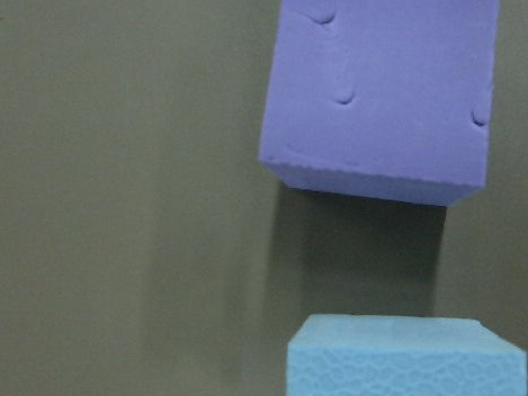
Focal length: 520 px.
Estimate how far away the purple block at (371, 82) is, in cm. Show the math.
Physical size ≈ 6.0 cm
Opposite edges: (271, 72), (491, 95)
Size in pixels = sqrt((491 - 271)^2 + (95 - 72)^2) = 221 px
Distance = focal length * physical size / size in pixels = 520 * 6.0 / 221 = 14.1 cm
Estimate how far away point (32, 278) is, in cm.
20.2
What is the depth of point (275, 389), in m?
0.190
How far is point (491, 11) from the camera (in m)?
0.144
